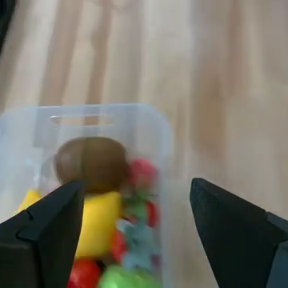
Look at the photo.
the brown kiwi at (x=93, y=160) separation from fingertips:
11 cm
